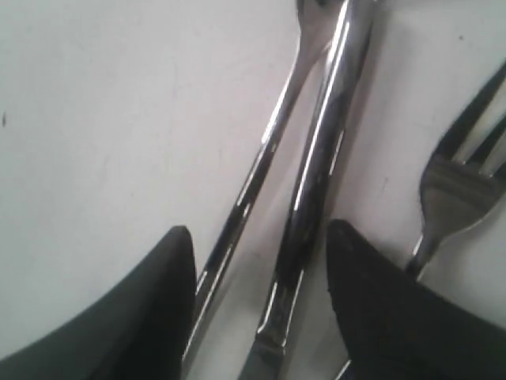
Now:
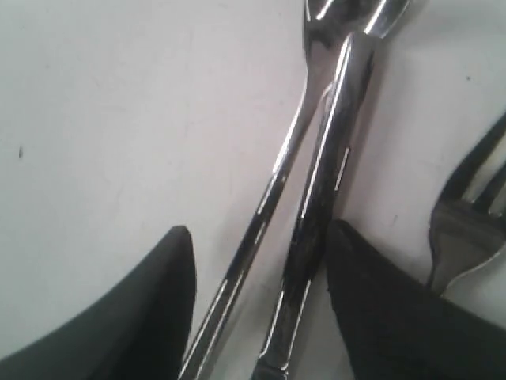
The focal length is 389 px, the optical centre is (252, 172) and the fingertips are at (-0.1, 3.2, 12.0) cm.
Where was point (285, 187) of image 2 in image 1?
[275, 155]
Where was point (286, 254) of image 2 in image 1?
[280, 231]
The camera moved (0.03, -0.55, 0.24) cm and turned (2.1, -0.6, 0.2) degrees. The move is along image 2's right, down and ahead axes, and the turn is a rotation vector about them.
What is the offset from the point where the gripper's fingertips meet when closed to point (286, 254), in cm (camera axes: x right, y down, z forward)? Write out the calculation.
Match in image 1: (280, 231)
Lens distortion: small, but the point shifts too little to triangulate reliably
Depth ≈ 13.2 cm
Right of the camera = (x - centre x) · depth / focal length = (286 - 252) · 13.2 / 389 = 1.2 cm
Down from the camera = (y - centre y) · depth / focal length = (254 - 172) · 13.2 / 389 = 2.8 cm
Offset = (right, down, depth) - fingertips = (1.2, 2.8, 13.2) - (-0.1, 3.2, 12.0) = (1.3, -0.4, 1.2) cm
Between the fingers? maybe
